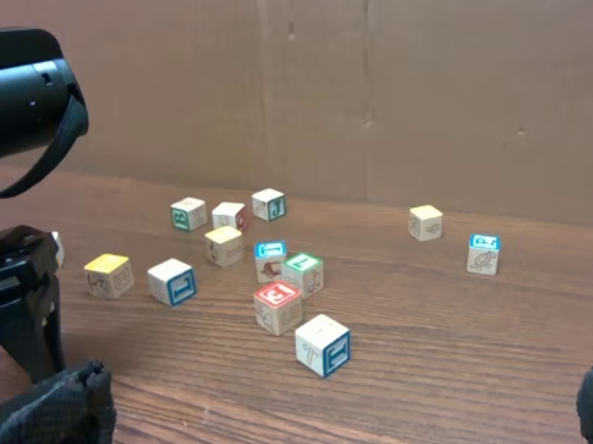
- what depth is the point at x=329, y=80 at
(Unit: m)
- 0.600 metres.
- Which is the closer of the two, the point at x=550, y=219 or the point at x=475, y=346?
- The point at x=475, y=346.
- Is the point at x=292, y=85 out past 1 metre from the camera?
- No.
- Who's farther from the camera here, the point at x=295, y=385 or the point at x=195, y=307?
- The point at x=195, y=307.
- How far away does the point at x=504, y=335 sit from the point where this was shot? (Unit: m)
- 0.380 metres.
